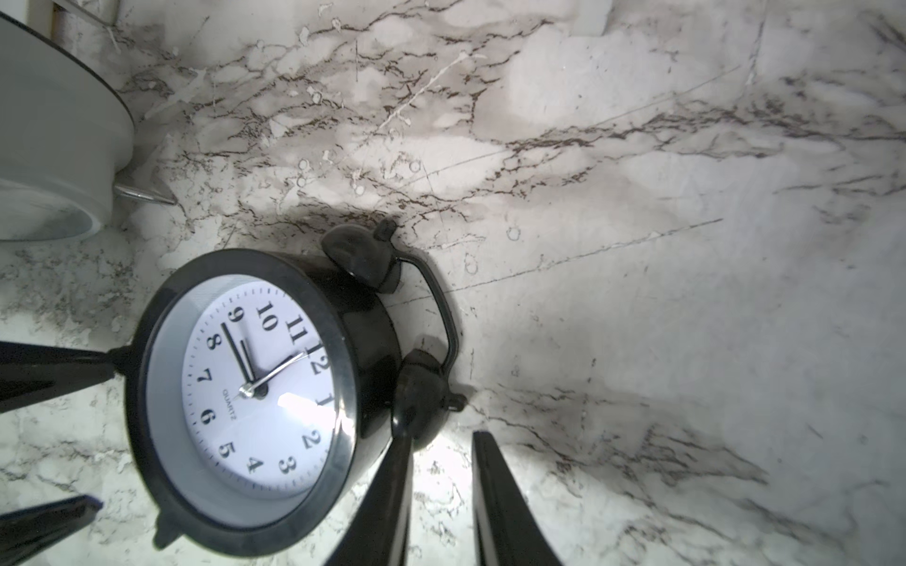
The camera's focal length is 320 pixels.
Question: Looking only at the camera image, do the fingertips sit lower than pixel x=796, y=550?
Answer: no

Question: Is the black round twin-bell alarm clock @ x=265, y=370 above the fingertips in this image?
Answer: yes

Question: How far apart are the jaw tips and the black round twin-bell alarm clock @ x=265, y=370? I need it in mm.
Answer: 80

